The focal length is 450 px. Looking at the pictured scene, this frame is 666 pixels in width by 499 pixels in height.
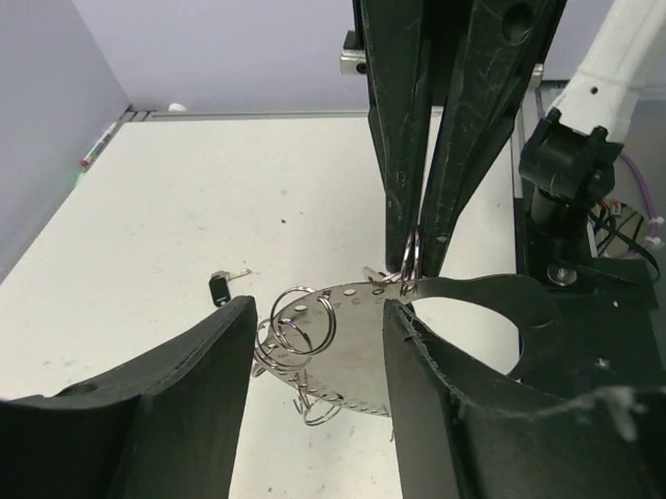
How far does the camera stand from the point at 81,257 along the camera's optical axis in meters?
0.656

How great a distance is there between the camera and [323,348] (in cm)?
15.7

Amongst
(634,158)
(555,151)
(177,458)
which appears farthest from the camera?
(634,158)

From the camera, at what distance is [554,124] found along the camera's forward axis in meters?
0.439

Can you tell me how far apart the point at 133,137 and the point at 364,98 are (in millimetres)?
433

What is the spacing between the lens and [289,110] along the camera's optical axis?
84.4 centimetres

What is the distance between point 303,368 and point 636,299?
45.1 centimetres

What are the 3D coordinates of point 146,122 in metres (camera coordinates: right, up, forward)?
(-0.360, 0.246, 0.868)

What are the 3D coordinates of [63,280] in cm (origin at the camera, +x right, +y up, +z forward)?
(-38.1, -4.4, 63.3)

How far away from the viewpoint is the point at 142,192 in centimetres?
73.0

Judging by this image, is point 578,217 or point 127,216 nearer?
point 578,217

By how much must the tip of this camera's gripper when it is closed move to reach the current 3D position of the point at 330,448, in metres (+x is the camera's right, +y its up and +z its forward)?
(0.002, -0.172, 0.279)

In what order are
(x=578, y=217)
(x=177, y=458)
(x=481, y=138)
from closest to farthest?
(x=177, y=458), (x=481, y=138), (x=578, y=217)

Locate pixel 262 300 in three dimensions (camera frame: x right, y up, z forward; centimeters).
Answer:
(-8.6, -6.3, 55.3)

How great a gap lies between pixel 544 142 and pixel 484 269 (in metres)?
0.158

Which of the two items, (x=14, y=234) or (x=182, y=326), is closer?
(x=182, y=326)

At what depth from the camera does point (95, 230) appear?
2.262ft

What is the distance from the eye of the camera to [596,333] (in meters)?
0.454

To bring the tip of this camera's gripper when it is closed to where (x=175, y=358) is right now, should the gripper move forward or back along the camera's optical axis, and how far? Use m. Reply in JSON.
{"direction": "back", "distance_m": 0.058}

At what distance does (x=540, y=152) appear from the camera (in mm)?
450

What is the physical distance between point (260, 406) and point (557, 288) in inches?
13.58

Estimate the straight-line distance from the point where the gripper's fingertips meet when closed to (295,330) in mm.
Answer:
12

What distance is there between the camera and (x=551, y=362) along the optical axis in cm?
44.4

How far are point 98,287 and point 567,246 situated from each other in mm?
601

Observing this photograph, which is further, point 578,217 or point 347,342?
point 578,217

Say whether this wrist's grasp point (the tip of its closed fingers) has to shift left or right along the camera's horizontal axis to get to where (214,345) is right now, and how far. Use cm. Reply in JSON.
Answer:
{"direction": "left", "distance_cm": 2.1}
